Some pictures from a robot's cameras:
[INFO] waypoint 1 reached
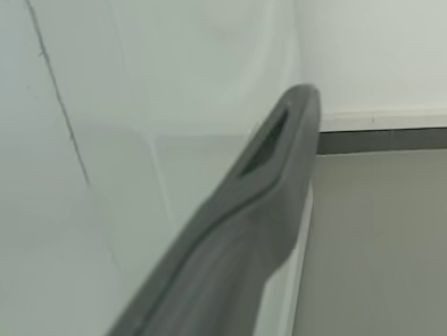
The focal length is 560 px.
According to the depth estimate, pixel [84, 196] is 24.6 centimetres from the camera.
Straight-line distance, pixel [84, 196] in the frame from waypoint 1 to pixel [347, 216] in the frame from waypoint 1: 61.9 centimetres.
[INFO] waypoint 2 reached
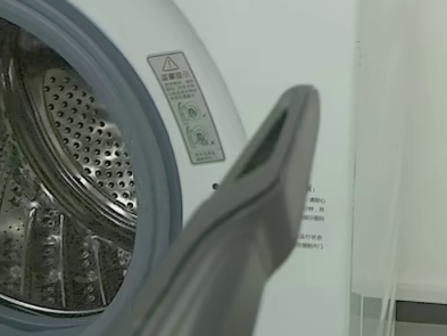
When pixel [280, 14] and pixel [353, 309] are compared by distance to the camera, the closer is pixel [280, 14].
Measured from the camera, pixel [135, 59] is 42.6 centimetres away.
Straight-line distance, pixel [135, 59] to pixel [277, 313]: 20.5 centimetres.
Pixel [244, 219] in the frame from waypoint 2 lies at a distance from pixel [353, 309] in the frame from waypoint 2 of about 36.7 centimetres.
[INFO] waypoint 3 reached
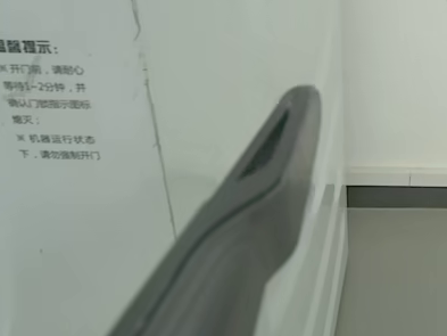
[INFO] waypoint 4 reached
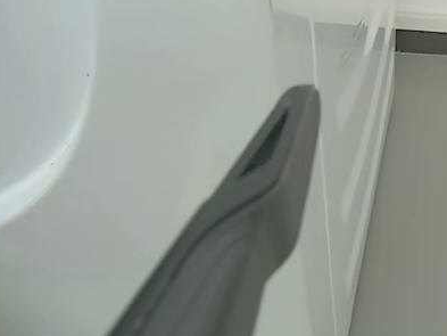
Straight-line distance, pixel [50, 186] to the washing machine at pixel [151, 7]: 13.9 centimetres.
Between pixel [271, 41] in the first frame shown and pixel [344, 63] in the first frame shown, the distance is 30.3 centimetres.
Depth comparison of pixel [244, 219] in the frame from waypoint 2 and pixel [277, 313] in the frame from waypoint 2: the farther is pixel [277, 313] in the frame from waypoint 2.
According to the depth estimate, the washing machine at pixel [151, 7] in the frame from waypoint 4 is 23.2 centimetres from the camera.
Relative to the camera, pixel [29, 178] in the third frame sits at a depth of 24.8 centimetres.
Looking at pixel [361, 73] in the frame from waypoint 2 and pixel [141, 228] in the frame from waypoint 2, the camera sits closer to pixel [361, 73] in the frame from waypoint 2.
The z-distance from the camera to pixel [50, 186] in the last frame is 33.8 centimetres.
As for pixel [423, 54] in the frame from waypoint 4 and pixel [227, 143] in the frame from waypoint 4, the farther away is pixel [423, 54] in the frame from waypoint 4.
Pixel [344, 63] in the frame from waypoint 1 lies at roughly 85.5 centimetres from the camera.
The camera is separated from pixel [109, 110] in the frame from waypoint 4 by 28.3 centimetres.
